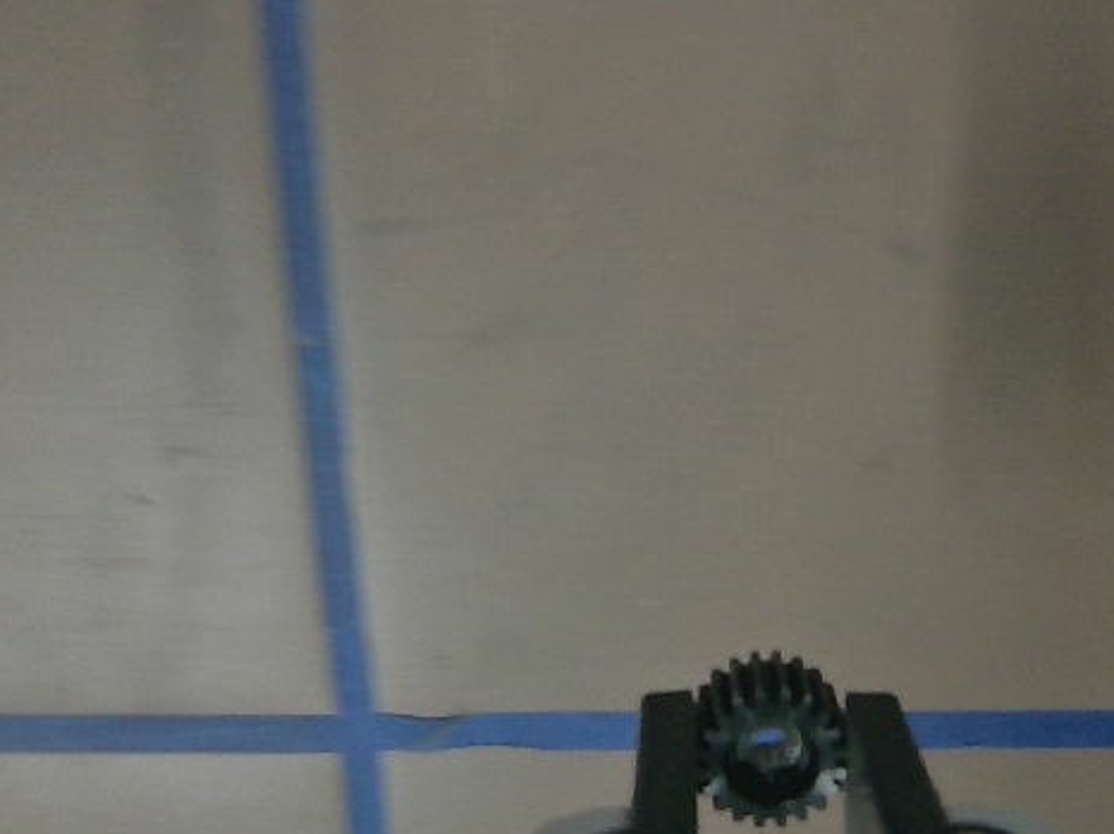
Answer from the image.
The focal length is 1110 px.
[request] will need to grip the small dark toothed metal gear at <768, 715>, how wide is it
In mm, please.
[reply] Around 20 mm, I'd say.
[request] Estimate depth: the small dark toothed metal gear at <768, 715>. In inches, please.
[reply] Approximately 6.0 in.
